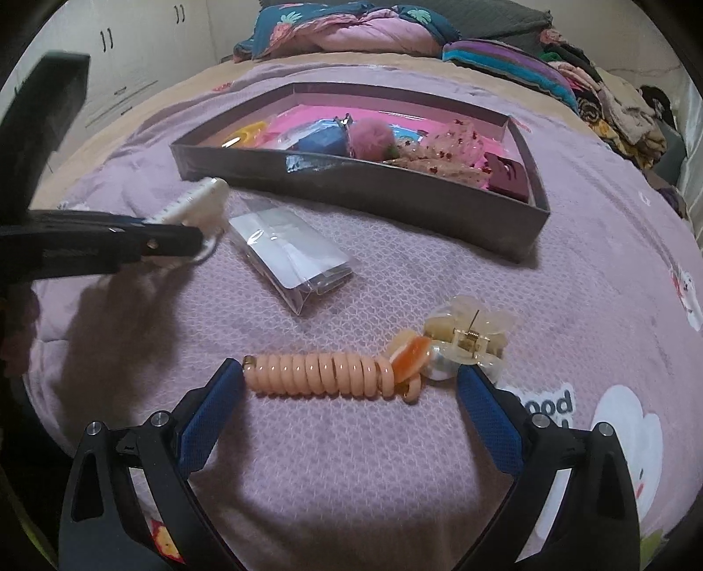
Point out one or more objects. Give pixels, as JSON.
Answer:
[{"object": "peach coiled hair tie", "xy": [325, 374]}, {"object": "clear plastic packet", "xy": [290, 254]}]

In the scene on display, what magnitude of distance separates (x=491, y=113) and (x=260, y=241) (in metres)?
0.310

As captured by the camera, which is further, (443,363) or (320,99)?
(320,99)

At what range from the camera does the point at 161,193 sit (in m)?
0.196

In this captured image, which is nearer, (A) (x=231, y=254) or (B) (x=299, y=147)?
(A) (x=231, y=254)

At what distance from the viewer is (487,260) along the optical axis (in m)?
0.144

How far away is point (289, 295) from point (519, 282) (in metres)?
0.127

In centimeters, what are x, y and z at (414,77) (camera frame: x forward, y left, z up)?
(42.2, -13.7, 43.8)

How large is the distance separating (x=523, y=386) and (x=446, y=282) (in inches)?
2.70

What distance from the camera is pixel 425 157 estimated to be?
167 mm

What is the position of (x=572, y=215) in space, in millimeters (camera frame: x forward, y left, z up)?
(173, -199, 66)

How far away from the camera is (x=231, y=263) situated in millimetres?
147

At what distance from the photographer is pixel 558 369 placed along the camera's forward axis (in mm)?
106

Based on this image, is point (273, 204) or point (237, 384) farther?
point (273, 204)

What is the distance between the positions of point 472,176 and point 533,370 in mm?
112

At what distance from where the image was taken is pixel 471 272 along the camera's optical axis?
0.458 ft

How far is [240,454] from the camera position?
93 mm

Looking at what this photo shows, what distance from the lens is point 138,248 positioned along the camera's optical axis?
10.6 centimetres
